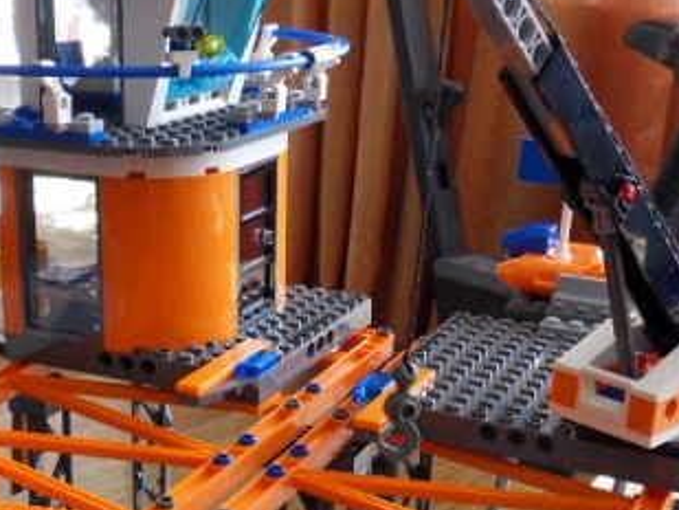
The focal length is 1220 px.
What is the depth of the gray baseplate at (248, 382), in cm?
44.4
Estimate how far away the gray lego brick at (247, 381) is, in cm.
44.4
